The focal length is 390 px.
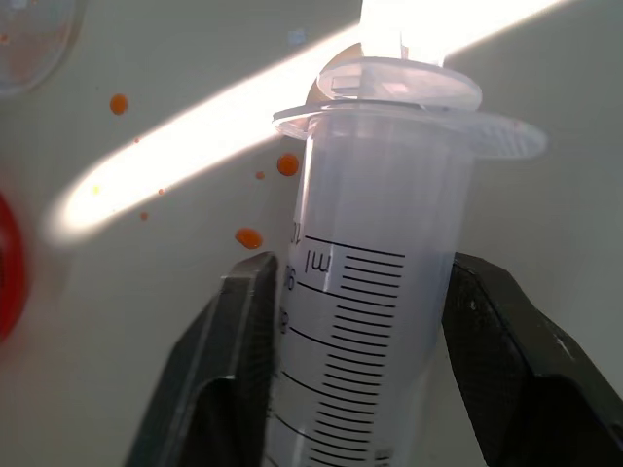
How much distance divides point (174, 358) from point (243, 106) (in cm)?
8.2

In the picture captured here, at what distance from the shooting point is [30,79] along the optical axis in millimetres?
139

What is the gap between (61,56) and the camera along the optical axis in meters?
0.14

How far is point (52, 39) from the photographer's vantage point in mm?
136

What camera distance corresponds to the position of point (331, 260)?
0.266 ft

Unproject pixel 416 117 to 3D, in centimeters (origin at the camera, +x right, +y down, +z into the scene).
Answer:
(2.2, -2.3, 7.7)

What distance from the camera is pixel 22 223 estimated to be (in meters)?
0.14

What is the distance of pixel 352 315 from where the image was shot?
3.15 inches

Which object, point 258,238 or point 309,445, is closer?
point 309,445

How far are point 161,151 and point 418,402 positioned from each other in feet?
0.35

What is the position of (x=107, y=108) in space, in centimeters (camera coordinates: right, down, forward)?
(-6.9, -4.3, 13.2)

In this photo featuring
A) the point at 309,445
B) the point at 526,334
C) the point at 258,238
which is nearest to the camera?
the point at 526,334

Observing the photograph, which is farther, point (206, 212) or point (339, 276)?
point (206, 212)

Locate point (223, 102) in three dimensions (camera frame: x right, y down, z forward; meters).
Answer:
(-0.026, -0.041, 0.121)

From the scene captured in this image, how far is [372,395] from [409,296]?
0.02 m

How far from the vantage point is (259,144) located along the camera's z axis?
0.388ft

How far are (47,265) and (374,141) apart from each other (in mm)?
129

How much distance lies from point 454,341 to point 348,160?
1.80 inches

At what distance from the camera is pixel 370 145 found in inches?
3.11

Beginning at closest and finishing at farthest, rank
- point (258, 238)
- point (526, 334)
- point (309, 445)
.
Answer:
point (526, 334) < point (309, 445) < point (258, 238)

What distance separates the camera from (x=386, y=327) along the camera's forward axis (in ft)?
0.26

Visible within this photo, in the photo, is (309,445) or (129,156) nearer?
(309,445)

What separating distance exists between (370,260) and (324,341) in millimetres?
20
